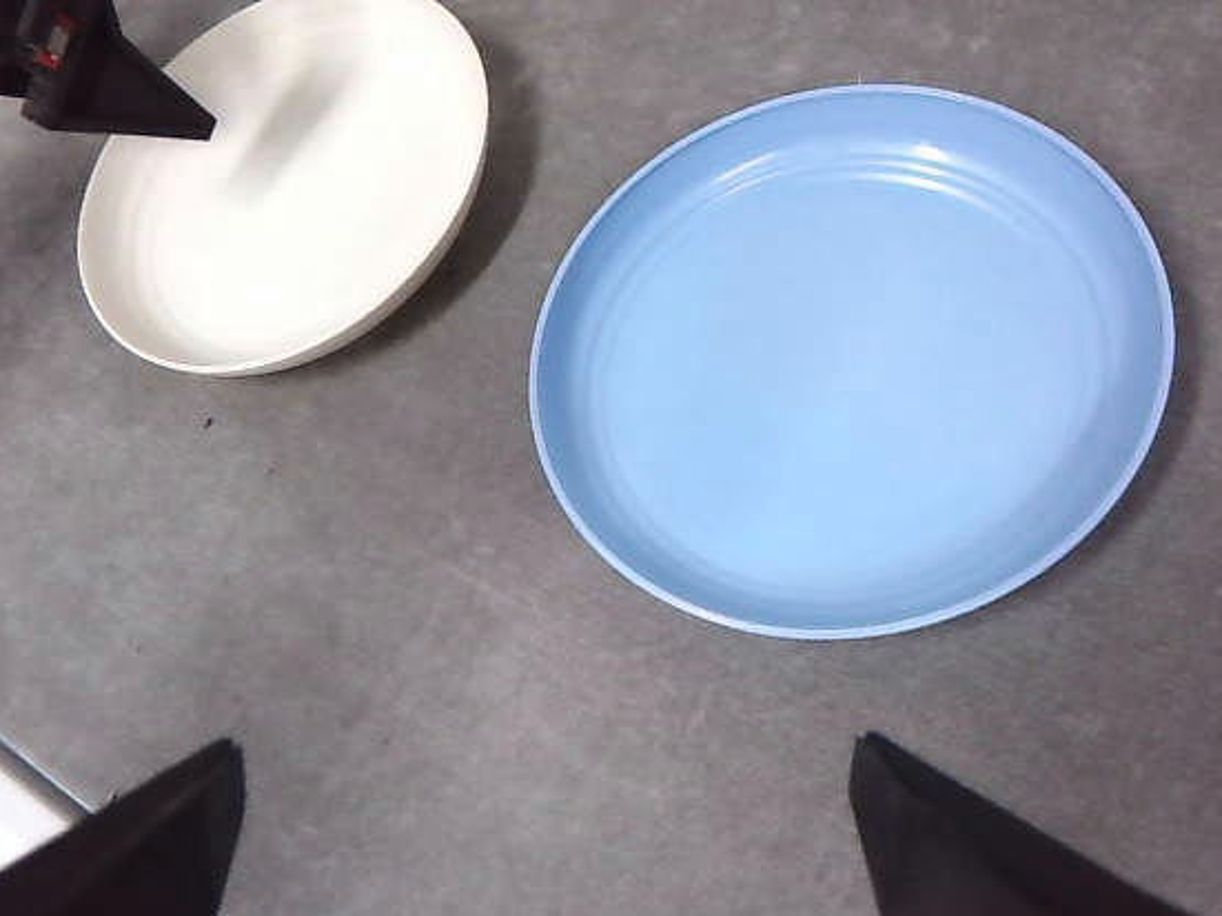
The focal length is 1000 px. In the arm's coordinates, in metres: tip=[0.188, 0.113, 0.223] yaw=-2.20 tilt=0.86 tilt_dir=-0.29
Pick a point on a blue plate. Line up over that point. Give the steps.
Blue plate: at (852, 358)
Going straight down, the gripper lands at: (787, 901)
Gap right in the image ≈ 0.038 m
Gap up in the image ≈ 0.171 m
Image right, in the arm's axes = (cos(yaw), sin(yaw)) = (cos(-2.20), sin(-2.20)) = (-0.589, -0.808)
Image up, in the arm's axes = (-sin(yaw), cos(yaw)) = (0.808, -0.589)
Move = gap right × image right + gap up × image up = 0.038 × (-0.589, -0.808) + 0.171 × (0.808, -0.589) = (0.116, -0.131) m
Target = tip + move = (0.188, 0.113) + (0.116, -0.131) = (0.304, -0.018) m
Length of the move = √(0.116² + (-0.131)²) = 0.175 m
Lined up already (within 0.02 m)? 0.175 ≥ 0.02, so no
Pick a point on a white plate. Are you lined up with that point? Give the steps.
White plate: at (298, 200)
Going straight down, the gripper lands at: (787, 901)
Gap right in the image ≈ -0.182 m
Gap up in the image ≈ 0.289 m
Image right, in the arm's axes = (cos(yaw), sin(yaw)) = (cos(-2.20), sin(-2.20)) = (-0.589, -0.808)
Image up, in the arm's axes = (-sin(yaw), cos(yaw)) = (0.808, -0.589)
Move = gap right × image right + gap up × image up = -0.182 × (-0.589, -0.808) + 0.289 × (0.808, -0.589) = (0.341, -0.023) m
Target = tip + move = (0.188, 0.113) + (0.341, -0.023) = (0.529, 0.090) m
Length of the move = √(0.341² + (-0.023)²) = 0.342 m
Lined up (within 0.02 m)? 0.342 ≥ 0.02, so no
